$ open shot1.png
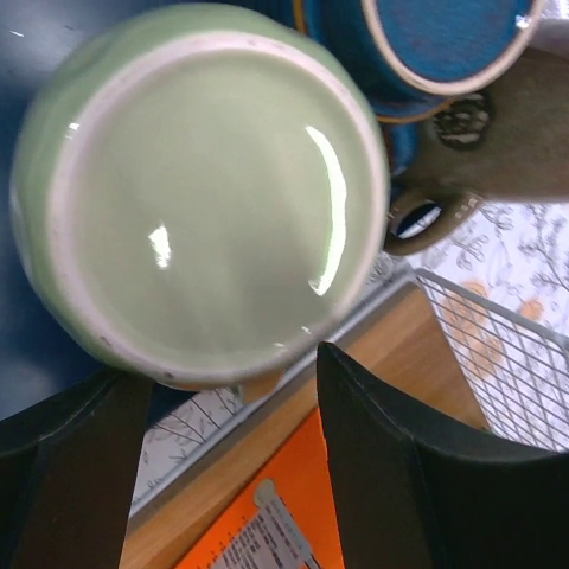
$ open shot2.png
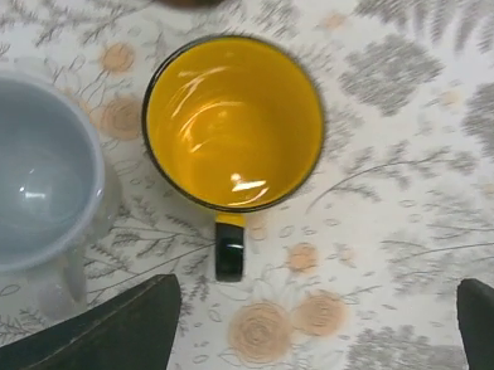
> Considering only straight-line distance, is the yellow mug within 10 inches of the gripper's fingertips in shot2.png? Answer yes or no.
Yes.
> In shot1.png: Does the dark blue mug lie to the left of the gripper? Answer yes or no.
No.
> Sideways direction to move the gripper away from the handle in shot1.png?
Left.
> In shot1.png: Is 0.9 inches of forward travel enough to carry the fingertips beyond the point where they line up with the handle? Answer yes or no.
No.
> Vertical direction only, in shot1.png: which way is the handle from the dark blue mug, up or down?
Down.
